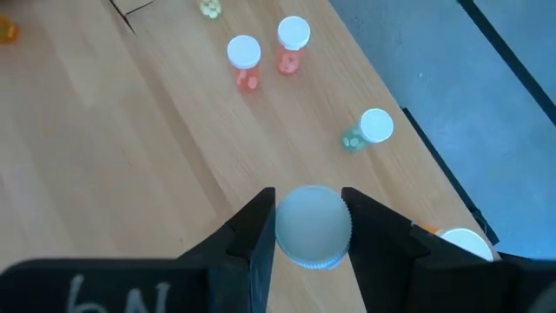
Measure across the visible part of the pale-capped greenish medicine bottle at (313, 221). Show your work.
Real size ≈ 2.6 cm
Endpoints: (313, 185), (313, 269)
Size in the image = 269 - 185 = 84 px
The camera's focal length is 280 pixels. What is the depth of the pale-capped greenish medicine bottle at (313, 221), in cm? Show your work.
Distance = focal length × real size / size in the image = 280 × 2.6 / 84 = 8.7 cm
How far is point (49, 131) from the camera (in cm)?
40.1
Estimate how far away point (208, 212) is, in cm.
39.7
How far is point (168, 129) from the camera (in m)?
0.413
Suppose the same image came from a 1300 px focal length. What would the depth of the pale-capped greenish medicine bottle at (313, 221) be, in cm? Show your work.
Distance = focal length × real size / size in the image = 1300 × 2.6 / 84 = 40.2 cm
